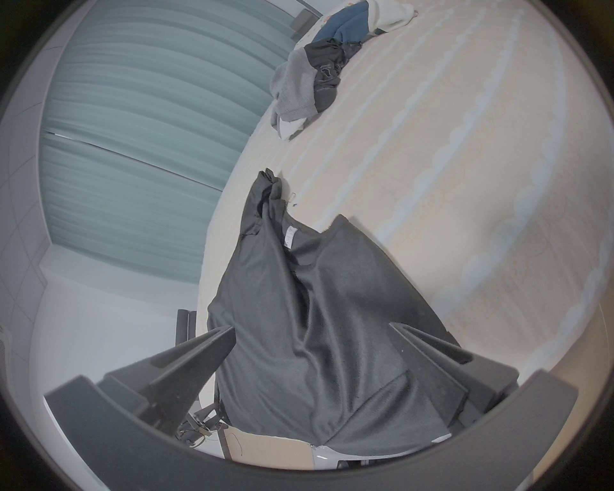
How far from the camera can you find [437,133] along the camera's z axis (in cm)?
11.1

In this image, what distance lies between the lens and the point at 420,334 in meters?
0.066

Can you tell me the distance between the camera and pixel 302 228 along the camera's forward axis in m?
0.227

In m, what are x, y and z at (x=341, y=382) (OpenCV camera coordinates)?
(0.030, 0.115, 0.115)

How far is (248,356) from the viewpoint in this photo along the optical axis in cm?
24.9

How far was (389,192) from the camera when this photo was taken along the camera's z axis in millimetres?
144

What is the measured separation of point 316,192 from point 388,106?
0.508 ft

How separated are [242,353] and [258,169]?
0.521 m

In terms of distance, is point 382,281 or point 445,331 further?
point 382,281

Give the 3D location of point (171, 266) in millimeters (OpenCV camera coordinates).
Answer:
(-1833, 276, 1864)

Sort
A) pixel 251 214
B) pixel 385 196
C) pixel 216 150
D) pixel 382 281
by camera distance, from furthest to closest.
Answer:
pixel 216 150 > pixel 251 214 > pixel 385 196 > pixel 382 281

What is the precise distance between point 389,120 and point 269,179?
0.239 meters

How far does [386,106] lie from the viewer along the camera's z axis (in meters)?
0.163

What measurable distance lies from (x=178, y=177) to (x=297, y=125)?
1.518m

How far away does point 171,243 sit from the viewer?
1646 millimetres

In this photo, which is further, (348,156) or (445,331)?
(348,156)

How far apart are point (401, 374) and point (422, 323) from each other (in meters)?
0.039

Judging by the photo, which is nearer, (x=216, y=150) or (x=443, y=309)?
(x=443, y=309)

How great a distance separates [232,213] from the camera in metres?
0.632

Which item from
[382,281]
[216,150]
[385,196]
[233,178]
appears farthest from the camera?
[216,150]

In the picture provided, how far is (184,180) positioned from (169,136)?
41.9 centimetres

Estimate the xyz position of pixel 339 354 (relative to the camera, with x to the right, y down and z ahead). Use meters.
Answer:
(0.028, 0.091, 0.123)

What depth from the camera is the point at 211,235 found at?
1.015m
